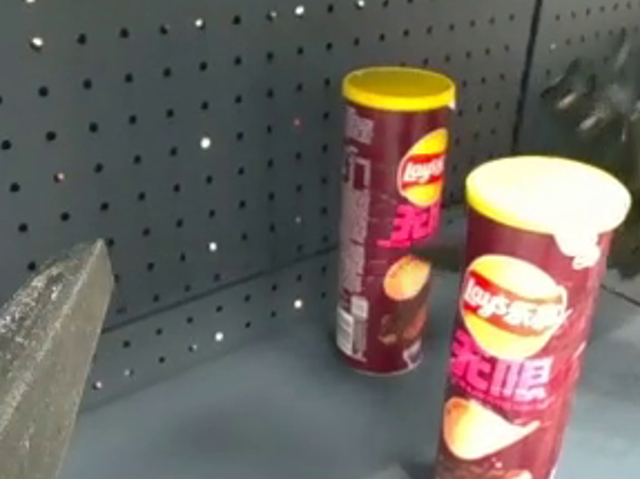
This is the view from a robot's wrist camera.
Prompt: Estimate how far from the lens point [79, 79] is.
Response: Close to 454 millimeters.

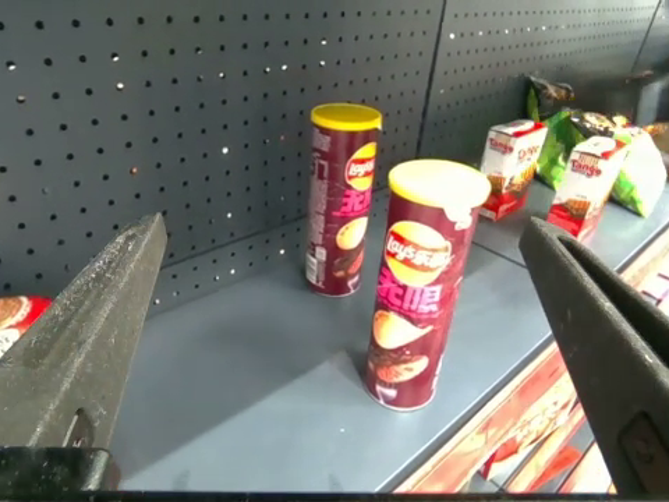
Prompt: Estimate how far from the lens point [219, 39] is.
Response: Close to 455 millimeters.

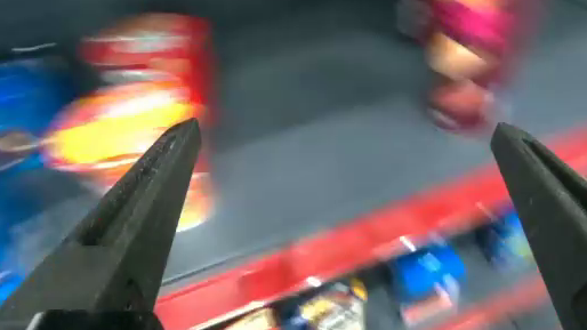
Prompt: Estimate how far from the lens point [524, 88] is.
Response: Close to 416 millimeters.

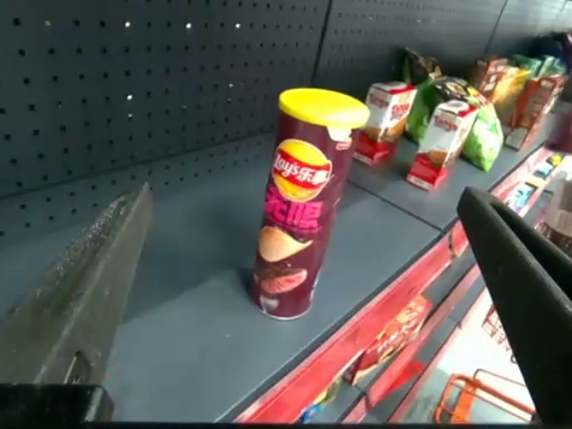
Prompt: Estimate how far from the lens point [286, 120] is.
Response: Close to 293 millimeters.

